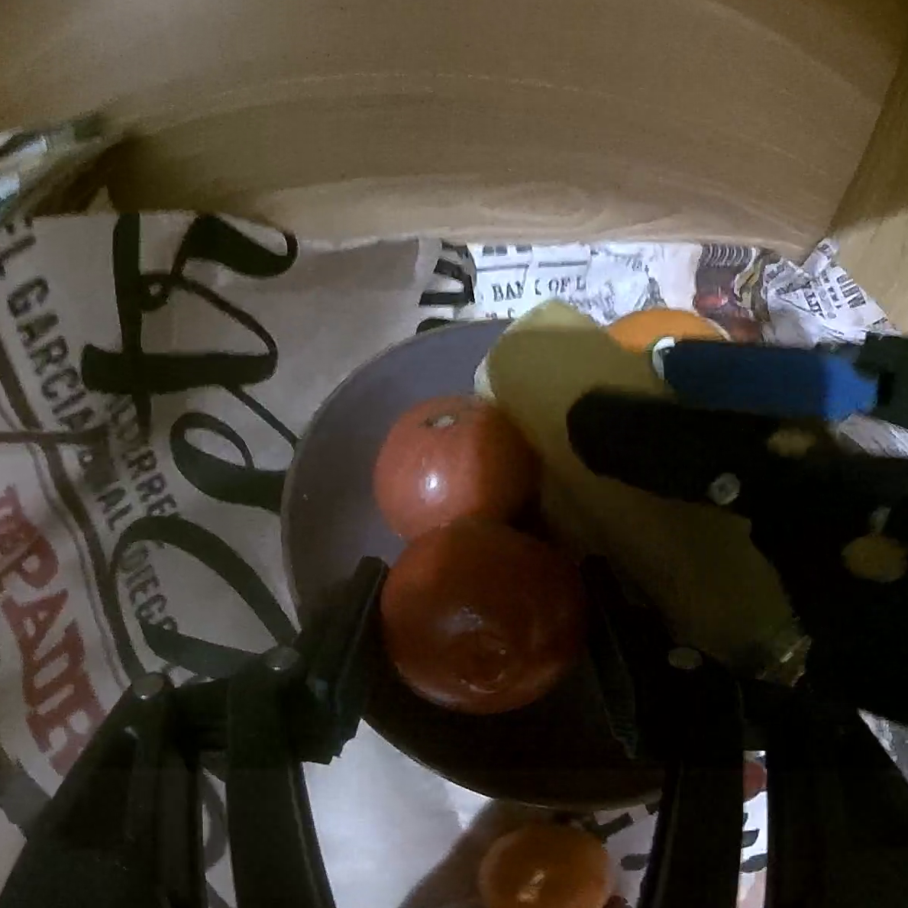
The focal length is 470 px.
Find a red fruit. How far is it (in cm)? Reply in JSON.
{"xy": [454, 457], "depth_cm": 12.0}
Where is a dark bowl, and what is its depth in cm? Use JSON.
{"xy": [552, 754], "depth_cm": 10.5}
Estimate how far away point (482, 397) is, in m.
0.14
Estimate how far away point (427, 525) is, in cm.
12.0
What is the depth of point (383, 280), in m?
0.19
